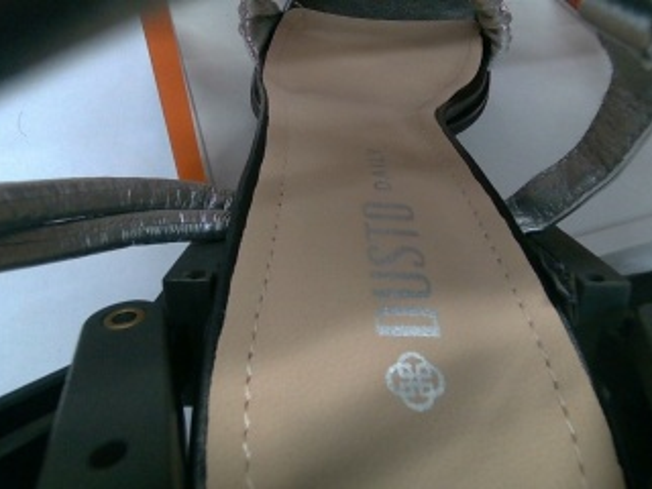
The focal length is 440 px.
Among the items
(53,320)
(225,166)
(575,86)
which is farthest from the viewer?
(575,86)

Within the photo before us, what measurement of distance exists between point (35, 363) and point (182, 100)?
0.082 m

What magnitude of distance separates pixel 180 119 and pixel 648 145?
0.625 feet

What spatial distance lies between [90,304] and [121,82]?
11.0 cm

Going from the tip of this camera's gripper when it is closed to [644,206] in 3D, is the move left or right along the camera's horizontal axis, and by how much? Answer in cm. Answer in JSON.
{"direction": "right", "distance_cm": 10.6}

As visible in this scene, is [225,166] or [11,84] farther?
[11,84]

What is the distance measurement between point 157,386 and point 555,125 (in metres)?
0.194

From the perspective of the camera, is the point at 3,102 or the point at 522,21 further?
the point at 522,21

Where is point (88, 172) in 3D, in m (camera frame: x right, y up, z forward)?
(-0.087, 0.027, 0.166)

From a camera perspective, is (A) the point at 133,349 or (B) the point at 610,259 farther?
(B) the point at 610,259

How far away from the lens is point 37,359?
0.410 ft

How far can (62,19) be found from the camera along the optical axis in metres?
0.220

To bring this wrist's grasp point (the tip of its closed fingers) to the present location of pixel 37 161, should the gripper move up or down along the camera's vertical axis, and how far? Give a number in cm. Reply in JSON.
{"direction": "up", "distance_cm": 3.2}

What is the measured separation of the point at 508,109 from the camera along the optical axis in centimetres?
19.6

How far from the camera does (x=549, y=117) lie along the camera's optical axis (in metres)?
0.193

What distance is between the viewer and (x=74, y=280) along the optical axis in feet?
0.459

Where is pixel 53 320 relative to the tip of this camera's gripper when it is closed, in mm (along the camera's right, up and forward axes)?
(-94, -20, 21)

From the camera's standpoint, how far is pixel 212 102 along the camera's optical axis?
0.599 feet

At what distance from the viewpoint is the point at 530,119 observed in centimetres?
19.2

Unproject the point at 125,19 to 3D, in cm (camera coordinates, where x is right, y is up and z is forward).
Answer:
(-9.9, 11.2, 22.3)

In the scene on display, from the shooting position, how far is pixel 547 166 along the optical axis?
0.573ft

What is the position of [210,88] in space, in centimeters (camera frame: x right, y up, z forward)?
(-4.8, 6.6, 18.8)

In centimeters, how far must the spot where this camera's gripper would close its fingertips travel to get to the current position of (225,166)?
7.9

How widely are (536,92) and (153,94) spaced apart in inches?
6.88

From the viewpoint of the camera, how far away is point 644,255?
0.158 m

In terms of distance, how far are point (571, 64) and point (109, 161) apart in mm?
224

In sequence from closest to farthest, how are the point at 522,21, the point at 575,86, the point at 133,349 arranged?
the point at 133,349 → the point at 575,86 → the point at 522,21
